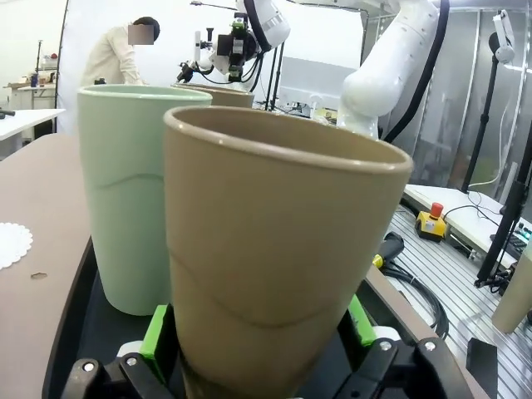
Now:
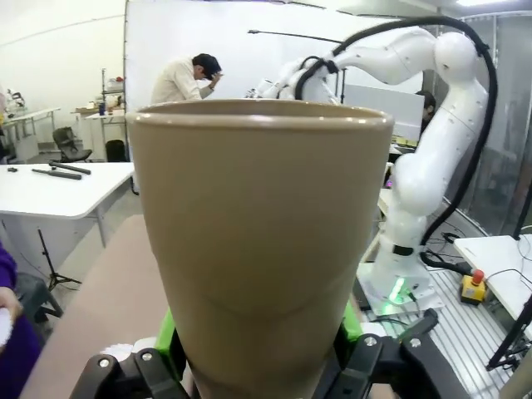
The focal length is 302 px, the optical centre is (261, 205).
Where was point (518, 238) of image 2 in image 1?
[466, 192]
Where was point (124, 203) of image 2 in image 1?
hidden
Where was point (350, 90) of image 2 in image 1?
[286, 63]
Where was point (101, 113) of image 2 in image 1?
[33, 85]
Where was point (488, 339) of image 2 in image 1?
[460, 271]
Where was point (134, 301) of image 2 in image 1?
[33, 187]
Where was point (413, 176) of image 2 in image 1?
[366, 75]
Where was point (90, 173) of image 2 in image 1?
[13, 114]
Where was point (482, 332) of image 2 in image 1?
[452, 265]
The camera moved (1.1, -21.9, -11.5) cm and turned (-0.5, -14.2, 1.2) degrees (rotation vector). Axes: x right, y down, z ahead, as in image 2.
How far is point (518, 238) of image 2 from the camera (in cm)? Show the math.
Match in image 1: (466, 192)
Lens distortion: too large to triangulate
Depth: about 93.7 cm
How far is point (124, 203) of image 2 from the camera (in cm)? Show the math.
Match in image 1: hidden, so can't triangulate
Depth: about 293.3 cm
